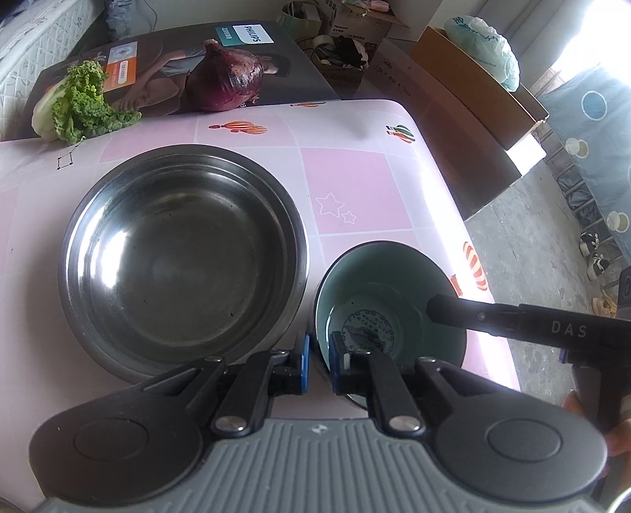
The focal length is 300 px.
Depth to the surface at column 522, row 354, please.
Answer: 90.0 centimetres
How far is the surface at column 396, row 260 from where the picture was taken?
Answer: 18.7 centimetres
please estimate depth for the surface at column 361, row 55
Answer: 103.9 centimetres
What's the distance from my viewpoint to the surface at column 527, row 224?
Answer: 121.6 centimetres
How far is the surface at column 530, row 237 from me, looking through this camera?
Answer: 118.3 centimetres
Which is the more faraway one, the surface at column 210, row 68 or the surface at column 148, row 228?
Answer: The surface at column 210, row 68
Distance, the surface at column 527, row 224 to the surface at column 361, row 55?
Answer: 114.9 centimetres
